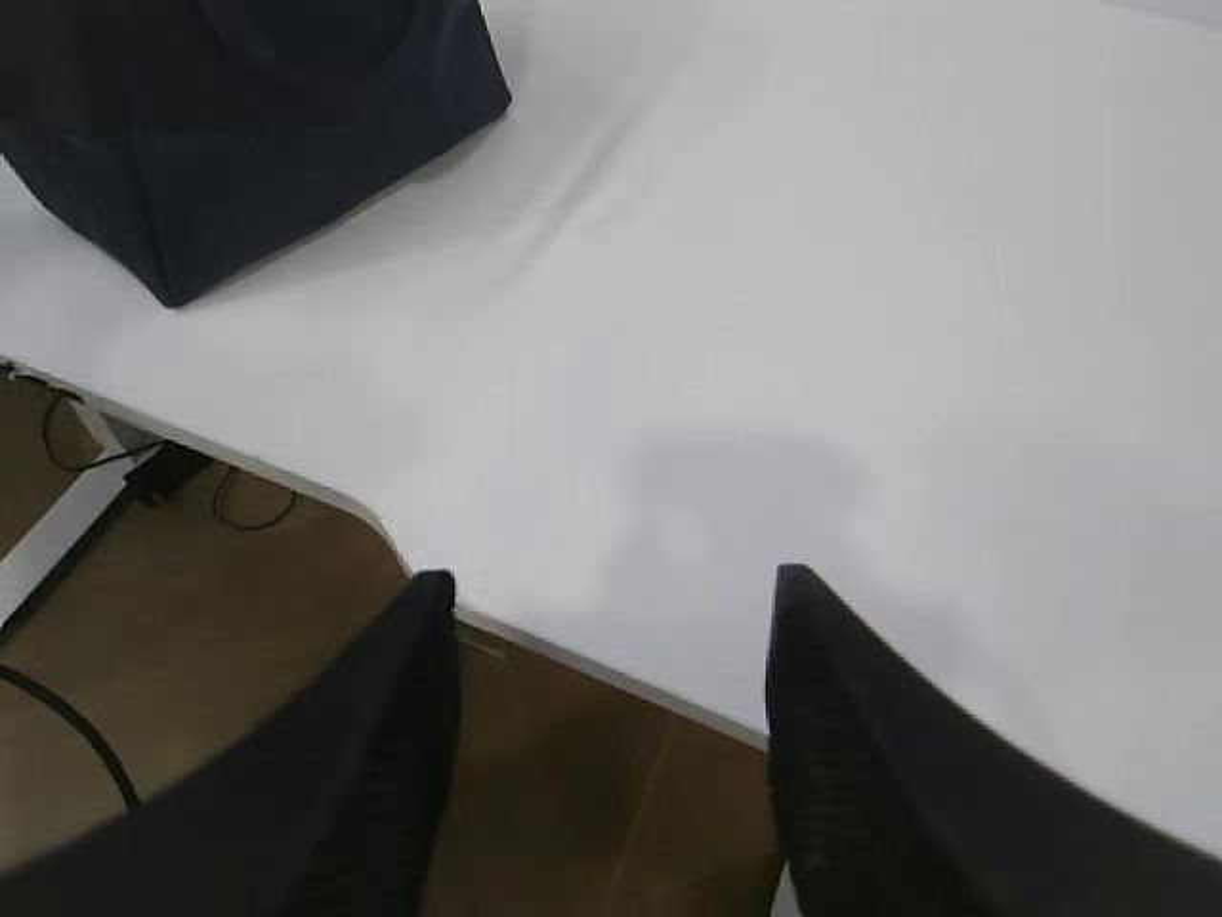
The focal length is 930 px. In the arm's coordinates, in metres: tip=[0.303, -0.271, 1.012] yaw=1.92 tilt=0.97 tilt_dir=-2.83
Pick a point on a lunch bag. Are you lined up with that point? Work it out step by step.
Lunch bag: pixel (230, 113)
Spot straight below the gripper: (558, 845)
Gap right in the image ≈ -0.141 m
Gap up in the image ≈ 0.273 m
Image right, in the arm's axes = (cos(yaw), sin(yaw)) = (cos(1.92), sin(1.92)) = (-0.342, 0.940)
Image up, in the arm's axes = (-sin(yaw), cos(yaw)) = (-0.940, -0.342)
Move = gap right × image right + gap up × image up = -0.141 × (-0.342, 0.940) + 0.273 × (-0.940, -0.342) = (-0.208, -0.226) m
New position = tip + move = (0.303, -0.271) + (-0.208, -0.226) = (0.095, -0.497) m
Distance to move = √((-0.208)² + (-0.226)²) = 0.307 m
Lined up (within 0.02 m)? 0.307 ≥ 0.02, so no
